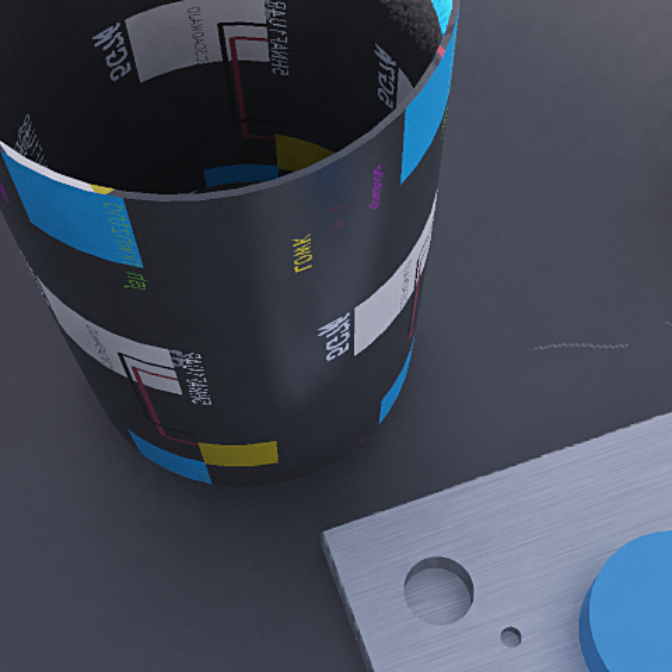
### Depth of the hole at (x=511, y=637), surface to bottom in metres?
0.004

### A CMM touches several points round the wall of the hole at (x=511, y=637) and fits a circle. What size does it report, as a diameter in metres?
0.005

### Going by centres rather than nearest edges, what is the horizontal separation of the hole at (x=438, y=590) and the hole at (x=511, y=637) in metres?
0.018

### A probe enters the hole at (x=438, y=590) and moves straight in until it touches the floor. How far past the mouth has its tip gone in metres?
0.009

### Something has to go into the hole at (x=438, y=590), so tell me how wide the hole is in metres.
0.015

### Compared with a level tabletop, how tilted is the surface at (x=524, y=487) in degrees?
0

